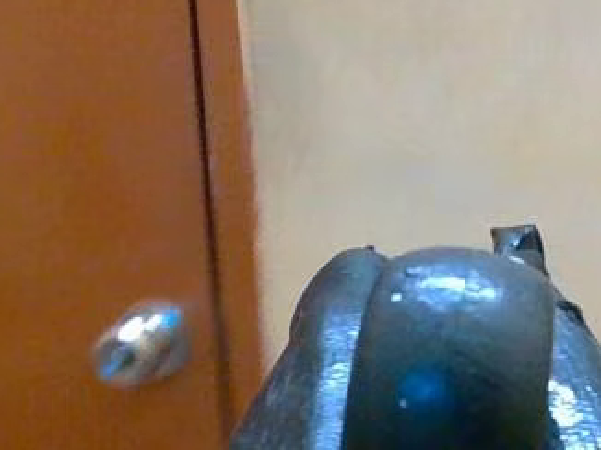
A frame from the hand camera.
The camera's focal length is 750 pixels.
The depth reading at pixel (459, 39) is 563 mm.
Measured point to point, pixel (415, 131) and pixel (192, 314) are 226 mm apart.
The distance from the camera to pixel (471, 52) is 562 mm.
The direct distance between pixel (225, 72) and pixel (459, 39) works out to 179 mm.
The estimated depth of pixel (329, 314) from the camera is 72 mm.
